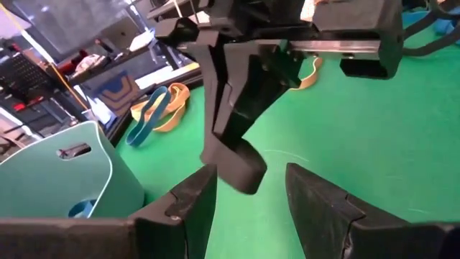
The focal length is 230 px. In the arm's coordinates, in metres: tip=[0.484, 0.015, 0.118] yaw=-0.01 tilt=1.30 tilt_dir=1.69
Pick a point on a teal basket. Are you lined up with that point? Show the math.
Teal basket: pixel (48, 183)
Going straight down, the gripper lands: below the image
Gap right in the image ≈ -0.332 m
Gap up in the image ≈ 0.148 m
Image right, in the arm's axes = (cos(yaw), sin(yaw)) = (cos(-0.01), sin(-0.01)) = (1.000, -0.010)
Image up, in the arm's axes = (-sin(yaw), cos(yaw)) = (0.010, 1.000)
Move = gap right × image right + gap up × image up = -0.332 × (1.000, -0.010) + 0.148 × (0.010, 1.000) = (-0.331, 0.151) m
New position = tip + move = (0.484, 0.015) + (-0.331, 0.151) = (0.153, 0.166) m
Length of the move = √((-0.331)² + 0.151²) = 0.364 m
Lined up (within 0.02 m)? 0.364 ≥ 0.02, so no
